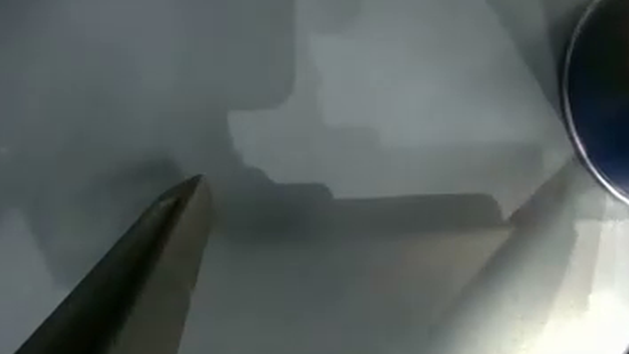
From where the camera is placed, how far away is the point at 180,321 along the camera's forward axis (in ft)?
0.367

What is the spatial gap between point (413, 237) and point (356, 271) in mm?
16

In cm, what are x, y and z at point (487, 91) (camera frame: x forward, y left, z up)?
(14.6, -4.4, 2.2)

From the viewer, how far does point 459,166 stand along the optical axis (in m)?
0.145

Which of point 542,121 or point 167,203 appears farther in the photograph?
point 542,121

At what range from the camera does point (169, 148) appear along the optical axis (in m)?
0.145

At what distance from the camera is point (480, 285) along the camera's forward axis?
0.466 feet

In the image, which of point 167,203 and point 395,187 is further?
point 395,187

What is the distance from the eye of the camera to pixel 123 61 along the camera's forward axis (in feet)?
0.484

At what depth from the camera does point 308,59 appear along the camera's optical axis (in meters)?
0.147

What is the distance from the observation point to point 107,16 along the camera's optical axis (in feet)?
0.487

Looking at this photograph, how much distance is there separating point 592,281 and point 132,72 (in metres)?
0.126

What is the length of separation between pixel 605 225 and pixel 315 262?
0.076 meters

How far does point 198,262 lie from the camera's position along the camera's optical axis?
0.123 meters

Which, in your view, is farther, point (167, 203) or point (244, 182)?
point (244, 182)

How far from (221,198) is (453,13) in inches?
2.92

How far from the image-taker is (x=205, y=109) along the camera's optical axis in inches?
5.76

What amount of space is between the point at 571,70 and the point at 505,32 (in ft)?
0.063

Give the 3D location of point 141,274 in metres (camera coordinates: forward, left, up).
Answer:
(0.099, 0.028, -0.016)

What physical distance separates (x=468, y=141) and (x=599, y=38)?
1.52 inches

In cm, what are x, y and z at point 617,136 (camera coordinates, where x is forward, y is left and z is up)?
(12.5, -6.9, 1.0)
